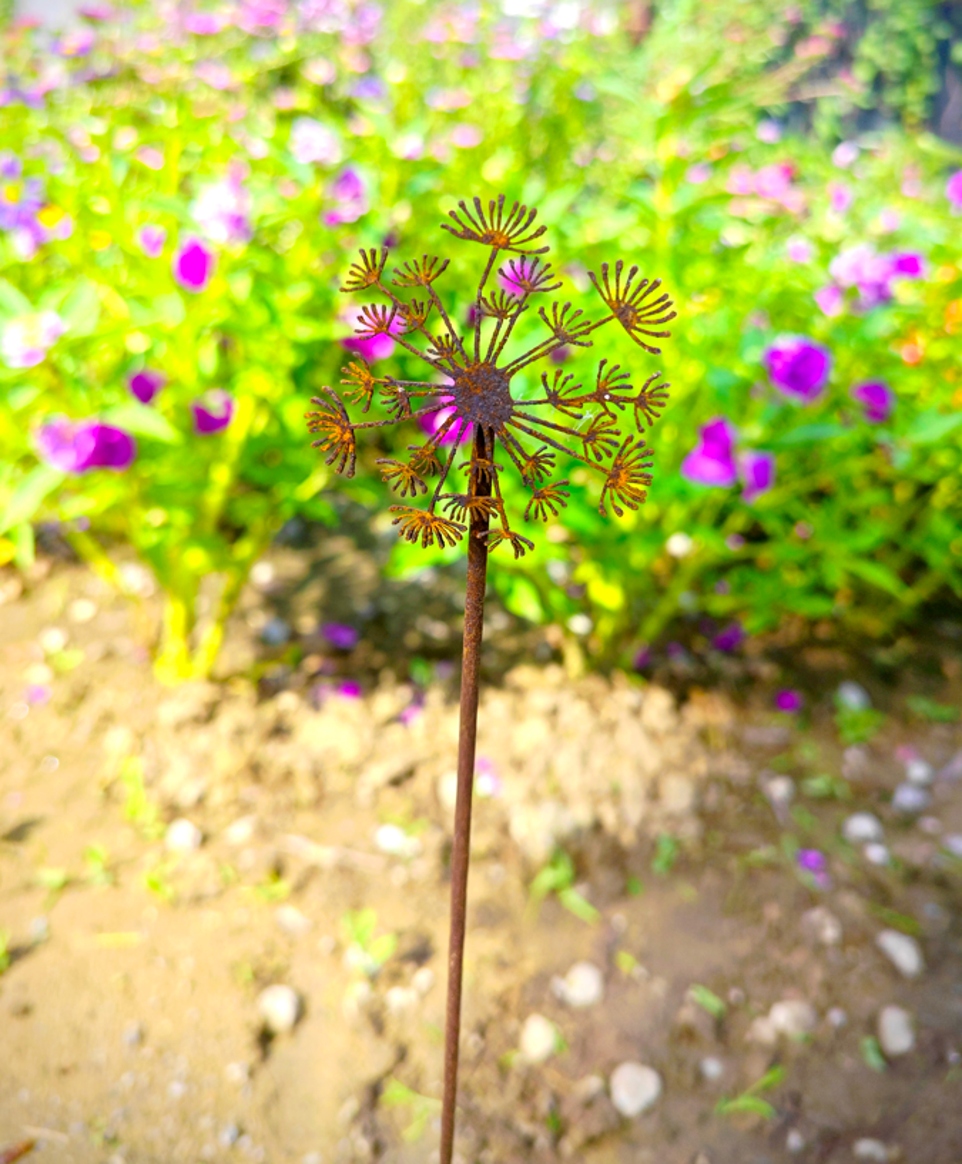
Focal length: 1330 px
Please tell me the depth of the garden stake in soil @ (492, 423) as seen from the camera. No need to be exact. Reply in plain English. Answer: Measured from the camera, the garden stake in soil @ (492, 423) is 48cm away.
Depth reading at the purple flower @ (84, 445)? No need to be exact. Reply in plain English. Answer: Along the camera's viewing axis, the purple flower @ (84, 445) is 81cm out.
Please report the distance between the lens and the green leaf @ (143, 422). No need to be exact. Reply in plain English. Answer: The photo places the green leaf @ (143, 422) at a depth of 81cm.
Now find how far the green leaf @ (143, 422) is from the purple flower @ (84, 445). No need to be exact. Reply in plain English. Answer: The actual distance between the purple flower @ (84, 445) and the green leaf @ (143, 422) is close to 4cm.
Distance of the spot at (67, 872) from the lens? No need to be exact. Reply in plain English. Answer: The z-distance from the camera to the spot at (67, 872) is 88cm.
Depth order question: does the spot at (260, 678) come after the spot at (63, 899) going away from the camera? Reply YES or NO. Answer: YES
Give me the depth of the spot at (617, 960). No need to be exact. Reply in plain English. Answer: Measured from the camera, the spot at (617, 960) is 85cm away.
